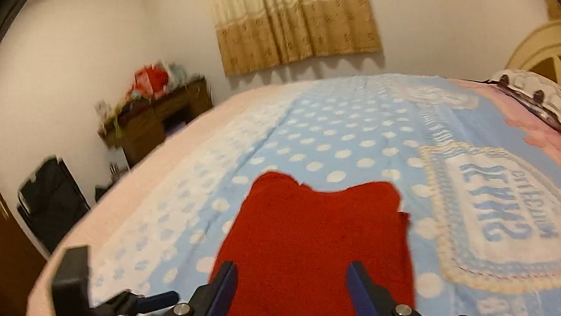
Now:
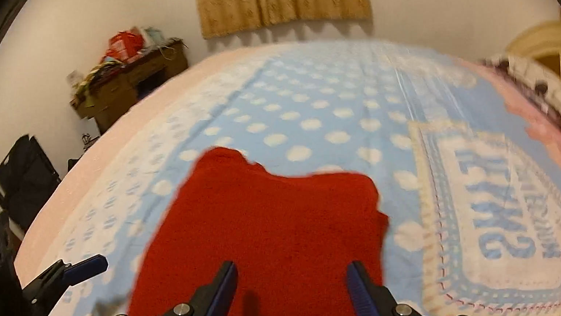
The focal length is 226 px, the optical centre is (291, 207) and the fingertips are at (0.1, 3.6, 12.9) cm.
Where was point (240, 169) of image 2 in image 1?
[291, 187]
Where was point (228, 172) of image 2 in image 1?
[282, 189]
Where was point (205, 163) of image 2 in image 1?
[262, 183]
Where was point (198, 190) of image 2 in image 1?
[258, 204]
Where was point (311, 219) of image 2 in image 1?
[348, 223]
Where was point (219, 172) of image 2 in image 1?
[274, 189]
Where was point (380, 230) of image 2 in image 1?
[403, 224]
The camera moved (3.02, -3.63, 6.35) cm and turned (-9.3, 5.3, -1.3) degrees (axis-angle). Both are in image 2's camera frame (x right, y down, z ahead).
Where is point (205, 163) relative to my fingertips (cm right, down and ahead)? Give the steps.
Match in image 1: (262, 183)
Lens distortion: too large to triangulate
Depth by eye ≈ 23.8 cm
Right of the camera ≈ -9.7 cm
Down from the camera ≈ -4.9 cm
From the fingertips = (right, down, depth) - fingertips = (-9.7, -4.9, 23.8) - (0.1, 3.6, 12.9) = (-9.8, -8.5, 10.9) cm
Would the fingertips close on that exact spot? no
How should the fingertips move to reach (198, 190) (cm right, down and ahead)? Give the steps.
Match in image 1: (258, 204)
Lens distortion: too large to triangulate
Depth by eye ≈ 21.1 cm
Right of the camera ≈ -9.2 cm
Down from the camera ≈ -1.7 cm
From the fingertips = (right, down, depth) - fingertips = (-9.2, -1.7, 21.1) - (0.1, 3.6, 12.9) = (-9.3, -5.3, 8.2) cm
Would the fingertips close on that exact spot? no
